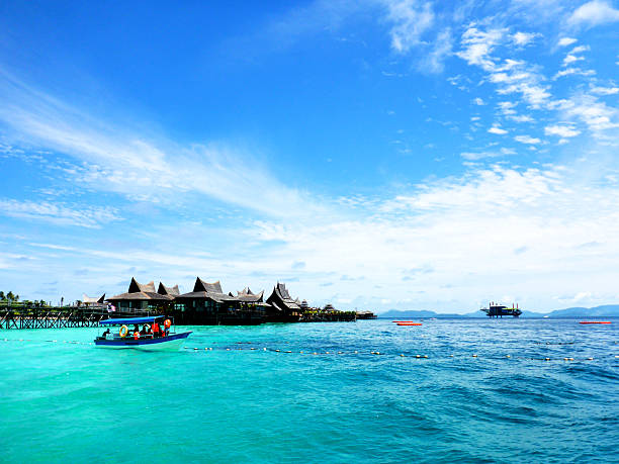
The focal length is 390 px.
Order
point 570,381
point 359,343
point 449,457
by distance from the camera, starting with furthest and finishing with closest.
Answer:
point 359,343, point 570,381, point 449,457

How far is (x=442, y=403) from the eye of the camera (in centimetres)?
1831

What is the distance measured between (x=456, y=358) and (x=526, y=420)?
1801cm

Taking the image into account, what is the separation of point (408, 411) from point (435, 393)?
13.0 ft

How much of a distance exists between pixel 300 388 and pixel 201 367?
10.1 m

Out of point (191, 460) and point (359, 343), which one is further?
point (359, 343)

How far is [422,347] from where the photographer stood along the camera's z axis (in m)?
43.3

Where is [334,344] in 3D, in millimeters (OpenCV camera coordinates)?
(2961, 13414, 46812)

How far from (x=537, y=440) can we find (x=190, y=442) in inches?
477

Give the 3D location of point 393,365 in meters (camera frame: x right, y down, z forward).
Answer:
(6.37, 10.07, 29.56)

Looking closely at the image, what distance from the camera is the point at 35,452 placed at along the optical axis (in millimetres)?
12922

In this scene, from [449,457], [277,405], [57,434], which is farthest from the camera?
[277,405]

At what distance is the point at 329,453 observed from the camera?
12.7 metres

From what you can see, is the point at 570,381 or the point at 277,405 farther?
the point at 570,381

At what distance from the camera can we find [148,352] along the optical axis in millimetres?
36750

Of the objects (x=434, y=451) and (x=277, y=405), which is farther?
(x=277, y=405)

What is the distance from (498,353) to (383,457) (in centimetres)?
2972

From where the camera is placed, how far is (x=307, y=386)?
2234cm

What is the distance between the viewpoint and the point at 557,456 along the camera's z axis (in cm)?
1230

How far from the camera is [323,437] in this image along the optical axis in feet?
46.5

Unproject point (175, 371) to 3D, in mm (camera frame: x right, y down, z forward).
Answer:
(-9240, 9624, 27016)

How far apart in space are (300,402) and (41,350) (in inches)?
1358

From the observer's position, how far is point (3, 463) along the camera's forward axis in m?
12.0
